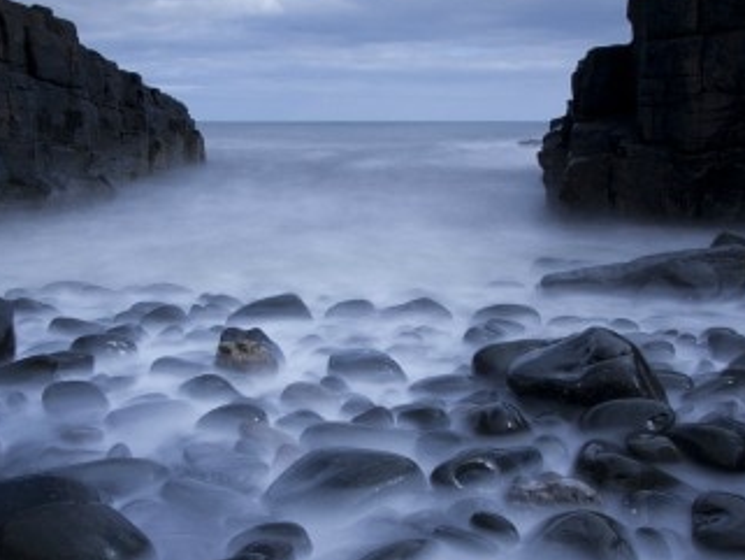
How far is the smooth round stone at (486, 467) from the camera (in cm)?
277.8
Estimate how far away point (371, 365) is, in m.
3.930
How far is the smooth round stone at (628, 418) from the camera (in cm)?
310.4
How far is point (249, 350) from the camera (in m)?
4.035
